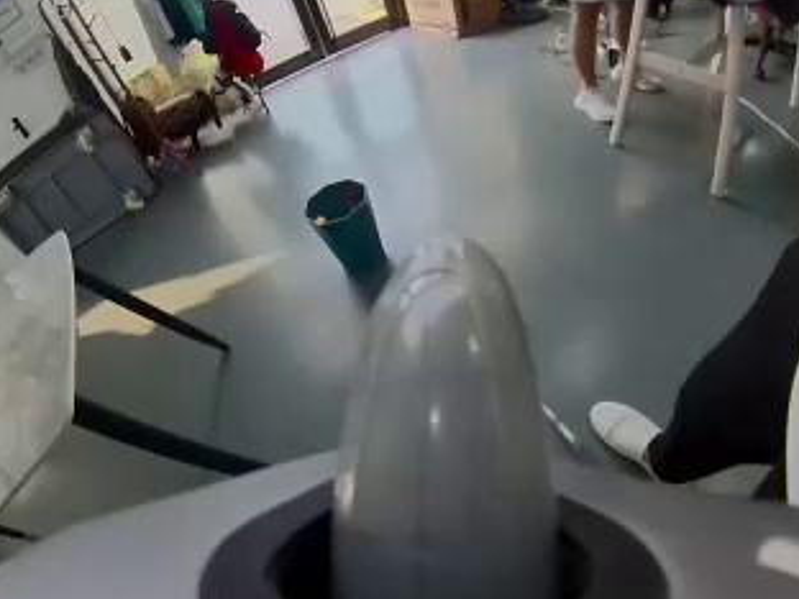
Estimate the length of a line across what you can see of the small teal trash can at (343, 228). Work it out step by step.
Physical span ≈ 31.8 cm
Edges: (331, 186), (358, 274)
Span in pixels = √((358 - 331)² + (274 - 186)²) = 92 px
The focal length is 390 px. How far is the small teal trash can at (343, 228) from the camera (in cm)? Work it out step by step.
Depth = focal length × physical span / span in pixels = 390 × 31.8 / 92 = 134.8 cm
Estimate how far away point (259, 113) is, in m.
2.66
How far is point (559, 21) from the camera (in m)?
2.52
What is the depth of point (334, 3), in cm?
285.9
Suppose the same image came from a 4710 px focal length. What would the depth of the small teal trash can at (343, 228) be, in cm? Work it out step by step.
Depth = focal length × physical span / span in pixels = 4710 × 31.8 / 92 = 1628.0 cm
